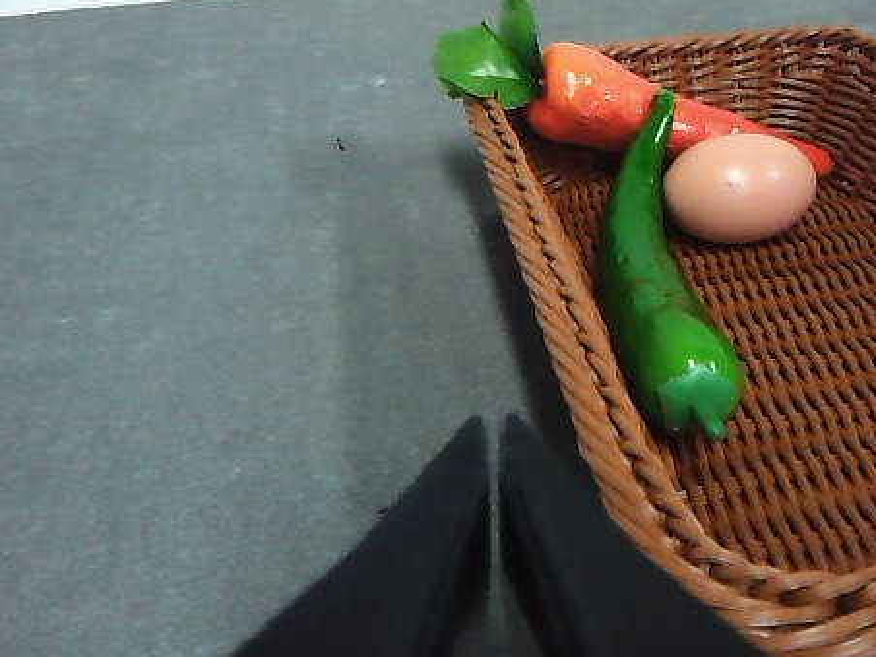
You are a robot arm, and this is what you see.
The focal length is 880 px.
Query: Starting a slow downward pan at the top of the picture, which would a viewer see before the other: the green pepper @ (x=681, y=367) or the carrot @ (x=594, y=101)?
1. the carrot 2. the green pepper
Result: 1
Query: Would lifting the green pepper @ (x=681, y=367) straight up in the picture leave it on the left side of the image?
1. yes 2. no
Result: 2
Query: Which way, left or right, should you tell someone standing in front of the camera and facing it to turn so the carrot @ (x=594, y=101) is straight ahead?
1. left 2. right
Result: 1
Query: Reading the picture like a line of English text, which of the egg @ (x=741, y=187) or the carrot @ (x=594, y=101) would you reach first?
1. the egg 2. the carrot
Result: 2
